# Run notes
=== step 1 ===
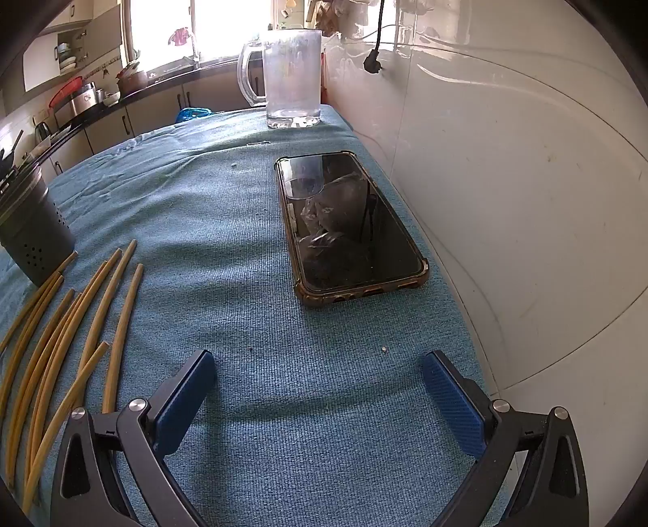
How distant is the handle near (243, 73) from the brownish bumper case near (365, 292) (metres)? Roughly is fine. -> Approx. 0.36 m
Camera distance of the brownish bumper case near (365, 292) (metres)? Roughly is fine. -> Approx. 0.13 m
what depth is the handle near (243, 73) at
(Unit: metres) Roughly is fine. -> Approx. 0.26 m
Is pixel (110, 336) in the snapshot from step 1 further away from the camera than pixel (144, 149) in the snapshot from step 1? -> No
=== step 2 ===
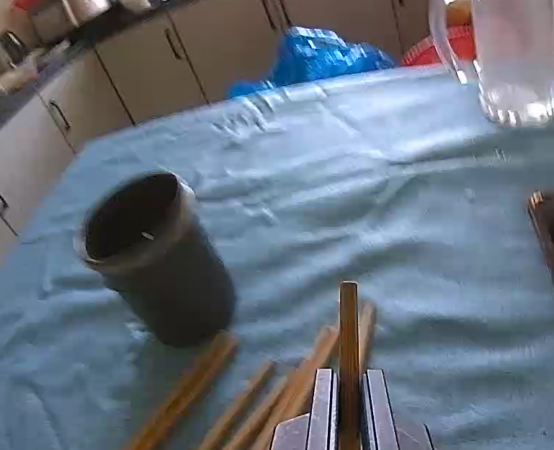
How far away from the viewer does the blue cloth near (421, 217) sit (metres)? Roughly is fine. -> Approx. 0.33 m
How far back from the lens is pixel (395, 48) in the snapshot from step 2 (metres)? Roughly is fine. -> Approx. 1.35 m
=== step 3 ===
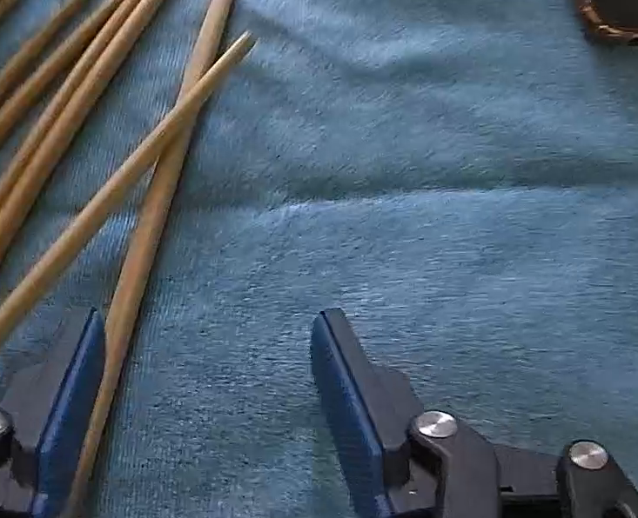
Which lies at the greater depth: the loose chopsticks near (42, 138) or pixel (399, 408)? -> The loose chopsticks near (42, 138)
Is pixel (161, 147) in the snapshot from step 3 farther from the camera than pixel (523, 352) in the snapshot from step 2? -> No
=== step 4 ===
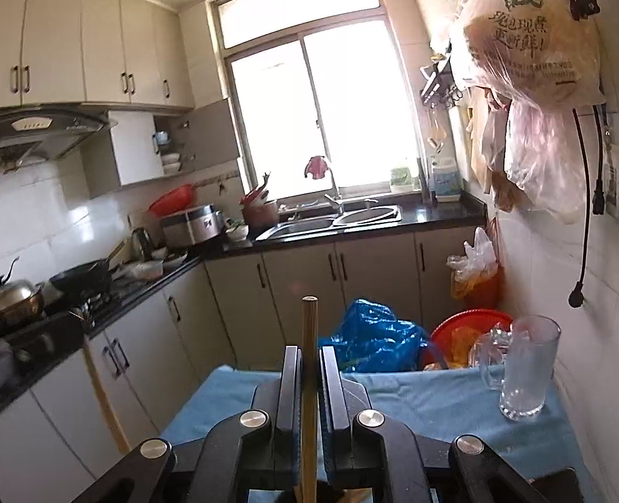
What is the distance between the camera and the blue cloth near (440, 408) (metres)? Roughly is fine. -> Approx. 0.45 m
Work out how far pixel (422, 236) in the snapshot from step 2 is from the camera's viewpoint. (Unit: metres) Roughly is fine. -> Approx. 0.31 m
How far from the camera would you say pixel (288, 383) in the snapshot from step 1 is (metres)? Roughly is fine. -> Approx. 0.11 m
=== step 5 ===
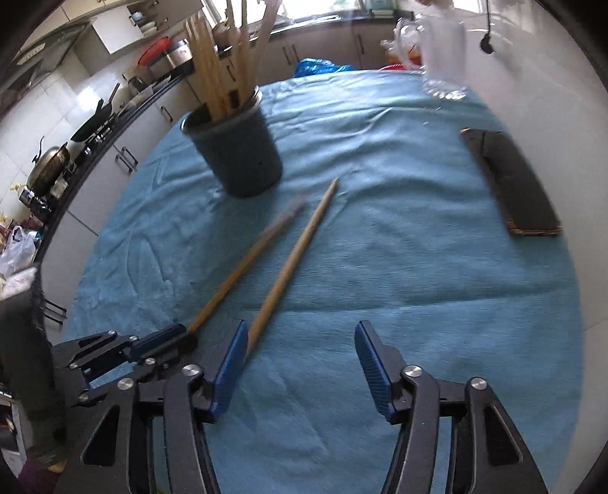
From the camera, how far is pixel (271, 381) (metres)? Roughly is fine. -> Approx. 0.15 m
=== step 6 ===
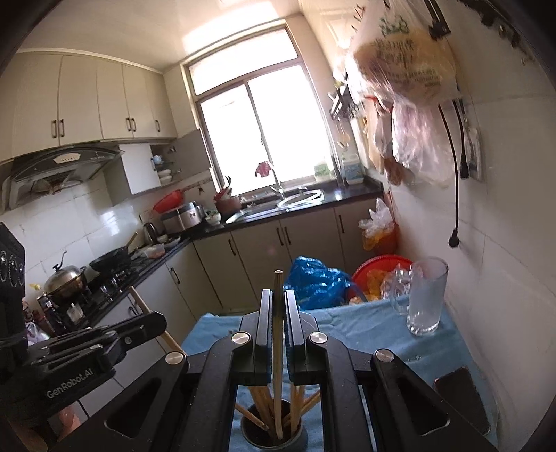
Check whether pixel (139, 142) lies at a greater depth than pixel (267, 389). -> Yes
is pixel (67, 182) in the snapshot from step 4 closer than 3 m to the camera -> Yes
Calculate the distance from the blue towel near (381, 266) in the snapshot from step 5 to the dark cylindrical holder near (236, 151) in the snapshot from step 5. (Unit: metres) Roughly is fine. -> Approx. 0.16 m
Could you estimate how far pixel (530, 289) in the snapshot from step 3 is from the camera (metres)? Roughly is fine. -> Approx. 0.14 m
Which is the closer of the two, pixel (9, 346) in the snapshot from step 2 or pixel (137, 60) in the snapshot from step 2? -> Pixel (9, 346) in the snapshot from step 2
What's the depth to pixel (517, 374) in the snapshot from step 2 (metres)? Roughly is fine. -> Approx. 0.21 m
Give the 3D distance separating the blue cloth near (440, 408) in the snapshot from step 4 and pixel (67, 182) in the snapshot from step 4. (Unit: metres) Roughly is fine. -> Approx. 1.89 m
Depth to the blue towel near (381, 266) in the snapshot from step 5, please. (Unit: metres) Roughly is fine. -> Approx. 0.17 m
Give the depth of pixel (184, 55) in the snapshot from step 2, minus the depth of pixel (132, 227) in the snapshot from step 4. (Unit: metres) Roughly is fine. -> -0.32 m
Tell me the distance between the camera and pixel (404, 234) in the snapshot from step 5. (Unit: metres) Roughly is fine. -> Approx. 0.18 m
